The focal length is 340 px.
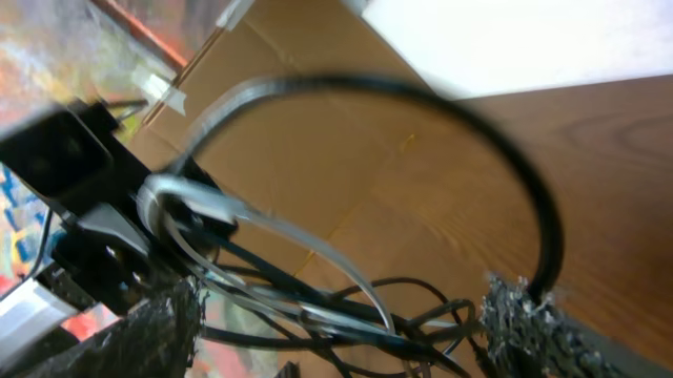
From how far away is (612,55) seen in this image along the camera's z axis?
0.484 m

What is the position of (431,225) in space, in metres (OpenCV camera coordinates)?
(0.187, 0.072, 0.648)

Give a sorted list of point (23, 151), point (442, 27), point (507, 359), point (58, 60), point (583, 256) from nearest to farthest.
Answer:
point (507, 359)
point (23, 151)
point (583, 256)
point (442, 27)
point (58, 60)

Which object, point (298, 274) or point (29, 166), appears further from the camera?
point (298, 274)

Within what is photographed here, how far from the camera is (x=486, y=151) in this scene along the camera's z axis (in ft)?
2.191

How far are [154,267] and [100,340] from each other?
95mm

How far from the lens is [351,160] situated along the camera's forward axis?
100.6 centimetres

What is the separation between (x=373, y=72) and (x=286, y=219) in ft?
1.620

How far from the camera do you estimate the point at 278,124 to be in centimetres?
95.2

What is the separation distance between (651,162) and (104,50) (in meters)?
1.103

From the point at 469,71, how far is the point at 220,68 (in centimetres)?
62.9

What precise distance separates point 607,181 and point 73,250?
21.02 inches

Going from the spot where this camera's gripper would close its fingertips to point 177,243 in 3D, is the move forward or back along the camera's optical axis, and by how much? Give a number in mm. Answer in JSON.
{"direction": "forward", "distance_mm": 59}

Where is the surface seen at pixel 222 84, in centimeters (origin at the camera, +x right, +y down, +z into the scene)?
(-29.7, -27.5, 91.0)

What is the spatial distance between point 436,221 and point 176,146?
70.0cm

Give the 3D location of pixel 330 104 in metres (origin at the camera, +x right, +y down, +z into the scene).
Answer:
(-0.007, -0.234, 0.965)

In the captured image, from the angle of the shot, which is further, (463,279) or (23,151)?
(463,279)

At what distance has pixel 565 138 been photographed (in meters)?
0.519

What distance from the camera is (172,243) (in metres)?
0.154

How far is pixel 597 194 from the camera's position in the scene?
1.351ft

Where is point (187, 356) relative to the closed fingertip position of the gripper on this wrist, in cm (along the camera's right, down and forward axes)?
(-3.8, 1.0, -0.5)

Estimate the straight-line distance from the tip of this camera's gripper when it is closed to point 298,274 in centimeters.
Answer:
96.2

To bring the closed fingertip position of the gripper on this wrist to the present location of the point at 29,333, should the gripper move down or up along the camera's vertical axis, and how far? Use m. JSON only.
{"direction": "down", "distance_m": 0.109}

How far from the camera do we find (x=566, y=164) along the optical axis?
0.482 m

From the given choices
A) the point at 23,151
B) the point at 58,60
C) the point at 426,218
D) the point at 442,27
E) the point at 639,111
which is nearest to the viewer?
the point at 23,151

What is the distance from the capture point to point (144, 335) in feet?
0.236

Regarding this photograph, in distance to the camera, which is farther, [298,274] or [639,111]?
[298,274]
